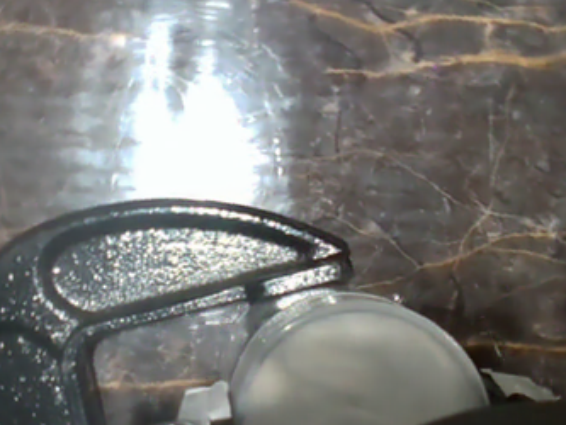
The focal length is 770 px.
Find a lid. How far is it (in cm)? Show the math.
Location: (354, 373)
Edges: (237, 418), (442, 330)
Size in pixels = sqrt((442 - 237)^2 + (418 - 330)^2) = 223 px
Actual size: about 5.9 cm
Distance from the camera = focal length * actual size / size in pixels = 770 * 5.9 / 223 = 20.4 cm
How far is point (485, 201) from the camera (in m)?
0.272
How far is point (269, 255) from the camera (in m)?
0.252
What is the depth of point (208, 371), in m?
0.271
